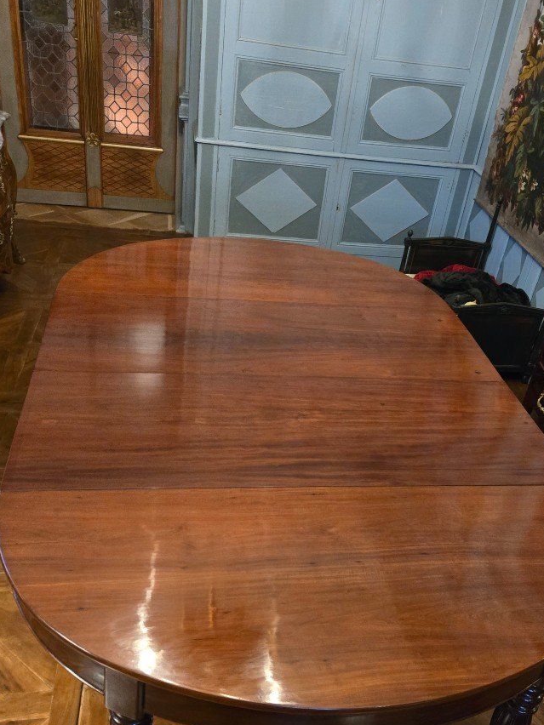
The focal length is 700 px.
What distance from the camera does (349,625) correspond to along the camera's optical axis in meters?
1.13

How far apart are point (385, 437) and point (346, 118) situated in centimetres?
327

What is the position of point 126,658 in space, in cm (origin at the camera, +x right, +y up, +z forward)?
(-22, -45, 106)

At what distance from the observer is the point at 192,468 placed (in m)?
1.46

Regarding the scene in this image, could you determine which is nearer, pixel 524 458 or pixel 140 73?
pixel 524 458

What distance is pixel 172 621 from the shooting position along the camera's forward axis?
1122 millimetres

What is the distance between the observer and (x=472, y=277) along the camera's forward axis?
371cm

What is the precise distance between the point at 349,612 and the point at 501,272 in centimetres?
337

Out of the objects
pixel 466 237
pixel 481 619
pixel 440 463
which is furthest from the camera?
pixel 466 237

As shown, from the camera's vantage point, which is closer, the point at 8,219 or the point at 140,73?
the point at 8,219

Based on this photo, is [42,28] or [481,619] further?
[42,28]

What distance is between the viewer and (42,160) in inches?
205

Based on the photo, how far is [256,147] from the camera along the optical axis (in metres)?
4.47

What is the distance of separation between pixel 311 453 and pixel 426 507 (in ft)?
0.92

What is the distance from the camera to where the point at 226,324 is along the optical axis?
205 cm

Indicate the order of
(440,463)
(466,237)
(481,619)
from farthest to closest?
(466,237) > (440,463) > (481,619)

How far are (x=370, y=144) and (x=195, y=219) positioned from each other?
124cm

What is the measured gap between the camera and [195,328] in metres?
2.00

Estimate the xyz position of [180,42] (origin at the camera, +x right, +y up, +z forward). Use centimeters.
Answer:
(-60, 213, 485)

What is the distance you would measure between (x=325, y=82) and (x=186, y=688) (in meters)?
3.97

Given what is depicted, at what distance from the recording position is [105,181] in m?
5.32

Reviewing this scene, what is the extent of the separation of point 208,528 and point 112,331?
805mm

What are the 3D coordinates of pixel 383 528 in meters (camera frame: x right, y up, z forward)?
(0.22, -0.32, 1.35)
